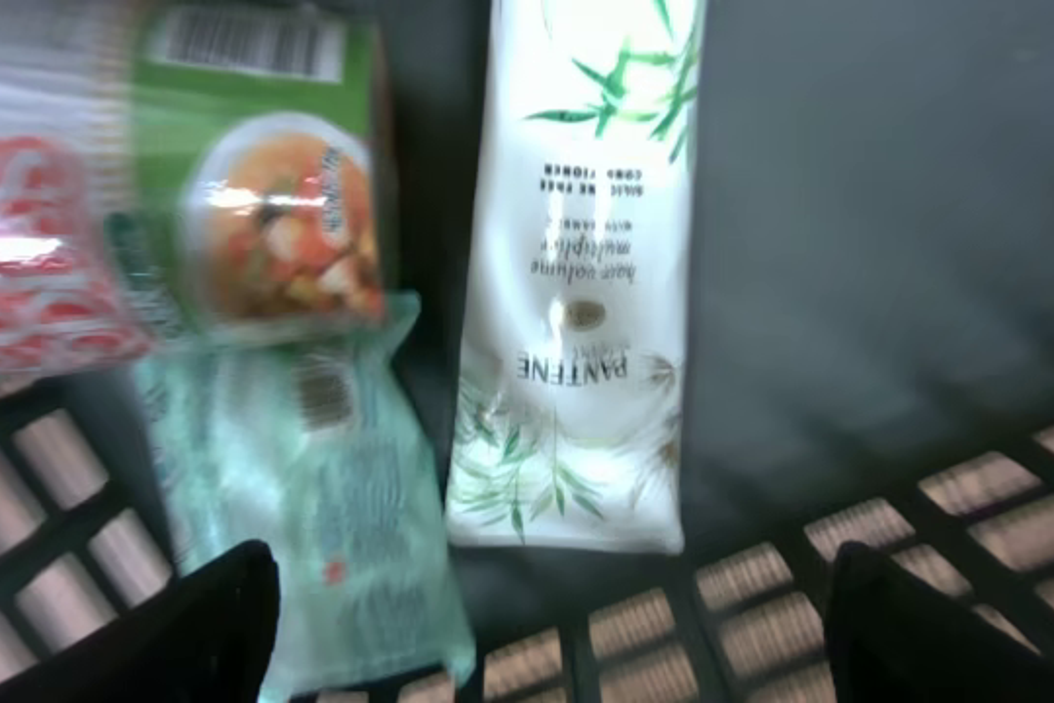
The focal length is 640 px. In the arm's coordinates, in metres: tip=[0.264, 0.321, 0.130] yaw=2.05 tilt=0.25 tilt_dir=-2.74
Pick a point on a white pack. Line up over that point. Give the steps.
White pack: at (565, 471)
Where the gripper would land: (533, 390)
Error right in the image ≈ 0.009 m
Error up in the image ≈ -0.020 m
Image right, in the arm's axes = (cos(yaw), sin(yaw)) = (cos(2.05), sin(2.05)) = (-0.461, 0.887)
Image up, in the arm's axes = (-sin(yaw), cos(yaw)) = (-0.887, -0.461)
Move = error right * image right + error up * image up = 0.009 * (-0.461, 0.887) + (-0.020) * (-0.887, -0.461) = (0.014, 0.017) m
Goal = tip + move = (0.264, 0.321) + (0.014, 0.017) = (0.278, 0.338) m
Distance to move = sqrt(0.014^2 + 0.017^2) = 0.022 m
Lined up to begin with (within 0.02 m)? 0.022 >= 0.02, so no
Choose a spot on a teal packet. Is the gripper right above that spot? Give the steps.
Teal packet: at (295, 465)
Where the gripper would land: (533, 390)
Error right in the image ≈ -0.065 m
Error up in the image ≈ -0.014 m
Image right, in the arm's axes = (cos(yaw), sin(yaw)) = (cos(2.05), sin(2.05)) = (-0.461, 0.887)
Image up, in the arm's axes = (-sin(yaw), cos(yaw)) = (-0.887, -0.461)
Move = error right * image right + error up * image up = -0.065 * (-0.461, 0.887) + (-0.014) * (-0.887, -0.461) = (0.042, -0.051) m
Goal = tip + move = (0.264, 0.321) + (0.042, -0.051) = (0.306, 0.270) m
Distance to move = sqrt(0.042^2 + (-0.051)^2) = 0.066 m
Lined up (within 0.02 m)? 0.066 >= 0.02, so no
